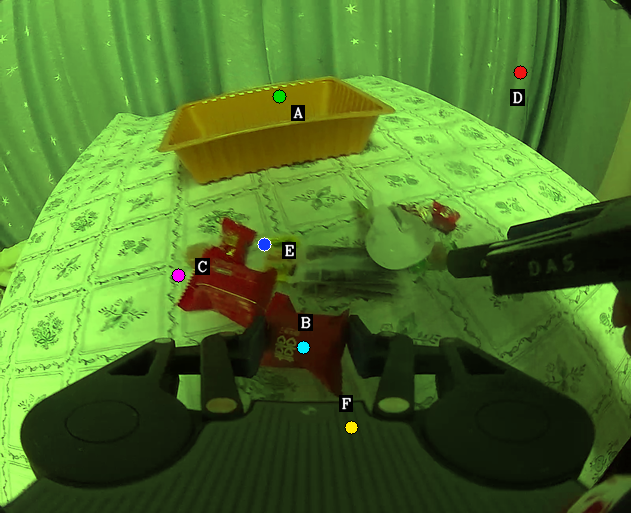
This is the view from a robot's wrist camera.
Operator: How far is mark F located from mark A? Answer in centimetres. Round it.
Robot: approx. 49 centimeters
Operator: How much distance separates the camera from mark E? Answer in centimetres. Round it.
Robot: approx. 25 centimeters
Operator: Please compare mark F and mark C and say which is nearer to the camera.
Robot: mark F
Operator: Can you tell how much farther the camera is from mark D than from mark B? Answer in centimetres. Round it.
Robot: approx. 70 centimeters
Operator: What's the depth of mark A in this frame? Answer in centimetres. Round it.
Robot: approx. 44 centimeters
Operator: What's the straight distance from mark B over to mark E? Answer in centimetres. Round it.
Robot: approx. 13 centimeters
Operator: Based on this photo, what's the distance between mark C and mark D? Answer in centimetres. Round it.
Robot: approx. 141 centimeters
